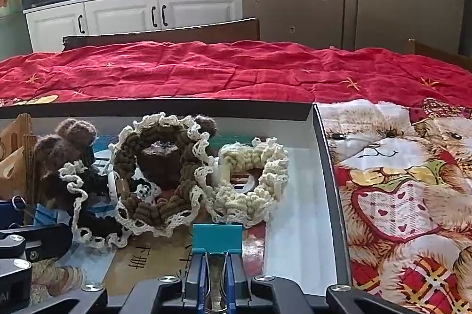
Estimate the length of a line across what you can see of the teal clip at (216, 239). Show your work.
Real size ≈ 2.3 cm
Endpoints: (192, 239), (242, 239)
Size in the image = 242 - 192 = 50 px
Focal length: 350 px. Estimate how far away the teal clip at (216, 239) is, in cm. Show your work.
Depth = focal length * real size / size in the image = 350 * 2.3 / 50 = 16.1 cm
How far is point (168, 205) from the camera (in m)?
0.190
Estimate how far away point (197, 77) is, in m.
0.427
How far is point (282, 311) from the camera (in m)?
0.077
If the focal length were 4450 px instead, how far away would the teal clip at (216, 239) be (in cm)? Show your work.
Depth = focal length * real size / size in the image = 4450 * 2.3 / 50 = 204.7 cm
